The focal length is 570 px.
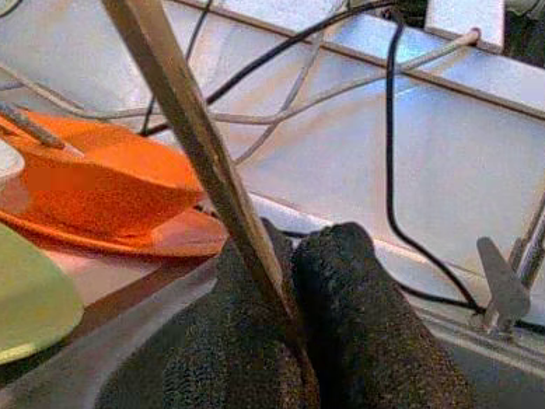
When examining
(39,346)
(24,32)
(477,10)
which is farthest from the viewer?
(24,32)

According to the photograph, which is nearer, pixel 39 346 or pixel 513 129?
pixel 39 346

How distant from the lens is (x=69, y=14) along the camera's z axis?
59.2 cm

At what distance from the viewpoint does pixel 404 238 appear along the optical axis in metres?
0.486

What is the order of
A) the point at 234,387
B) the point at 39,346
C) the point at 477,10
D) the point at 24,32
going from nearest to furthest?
the point at 234,387 < the point at 39,346 < the point at 477,10 < the point at 24,32

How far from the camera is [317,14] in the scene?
529 mm

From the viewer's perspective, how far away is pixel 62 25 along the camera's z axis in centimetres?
59.4

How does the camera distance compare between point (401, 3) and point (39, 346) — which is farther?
point (401, 3)

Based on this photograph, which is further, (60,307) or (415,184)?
(415,184)

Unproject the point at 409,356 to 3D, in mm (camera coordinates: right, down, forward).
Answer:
(16, 18, 65)

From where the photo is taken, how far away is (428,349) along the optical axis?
0.067m

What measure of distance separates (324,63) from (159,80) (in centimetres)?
49.8

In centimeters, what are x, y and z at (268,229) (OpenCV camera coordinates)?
(-0.1, 0.4, 8.8)

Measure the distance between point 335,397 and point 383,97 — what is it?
1.625ft

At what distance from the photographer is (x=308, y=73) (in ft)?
1.781

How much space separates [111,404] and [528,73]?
1.454 ft

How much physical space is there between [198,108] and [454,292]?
0.509 meters

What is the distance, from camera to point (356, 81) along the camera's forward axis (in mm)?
493

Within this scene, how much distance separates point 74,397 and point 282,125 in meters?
0.379

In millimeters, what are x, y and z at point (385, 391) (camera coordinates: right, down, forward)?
(12, 21, 62)

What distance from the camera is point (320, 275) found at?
3.18 inches

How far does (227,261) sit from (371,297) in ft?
0.078

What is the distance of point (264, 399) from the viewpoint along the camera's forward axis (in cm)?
6.0
